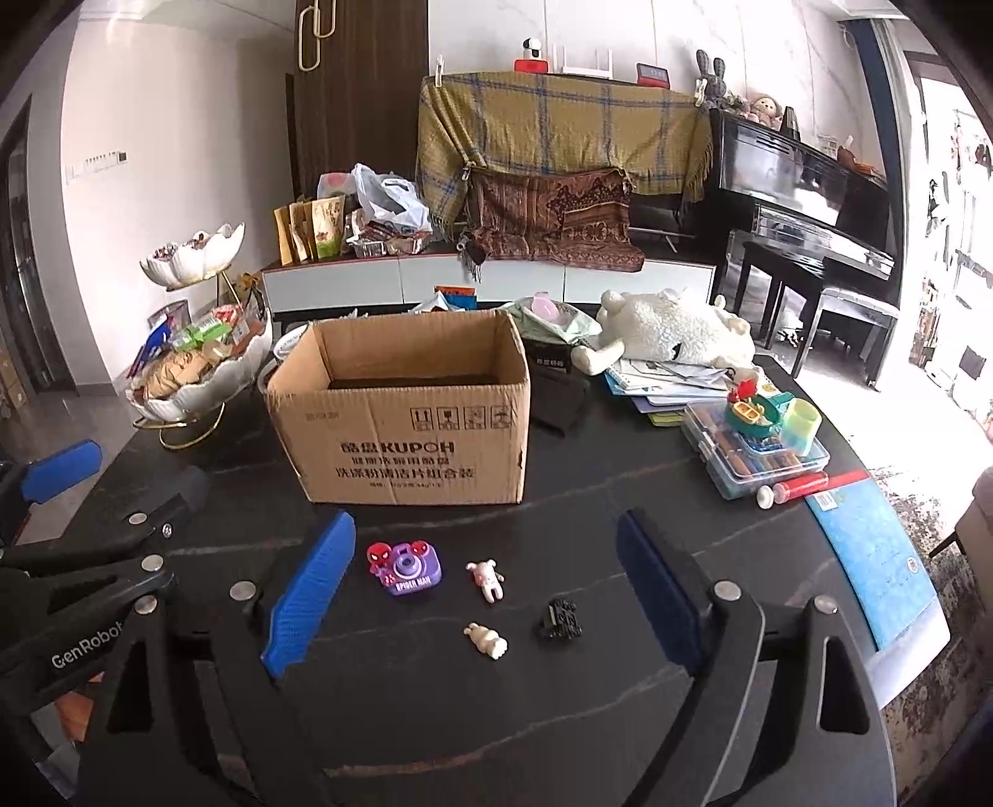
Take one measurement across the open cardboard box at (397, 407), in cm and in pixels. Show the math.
True size ≈ 20.8 cm
Opposite edges: (396, 314), (400, 505)
Size in pixels = sqrt((400 - 396)^2 + (505 - 314)^2) = 191 px
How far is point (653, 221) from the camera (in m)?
1.47
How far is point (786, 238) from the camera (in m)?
1.13
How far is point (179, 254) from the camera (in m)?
0.39
